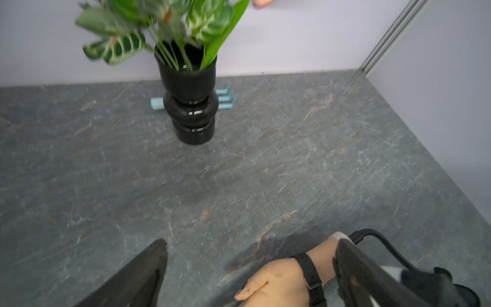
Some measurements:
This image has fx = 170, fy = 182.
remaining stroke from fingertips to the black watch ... 68 mm
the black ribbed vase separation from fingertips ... 250 mm
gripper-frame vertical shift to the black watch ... down: 163 mm
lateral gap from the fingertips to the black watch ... right: 89 mm
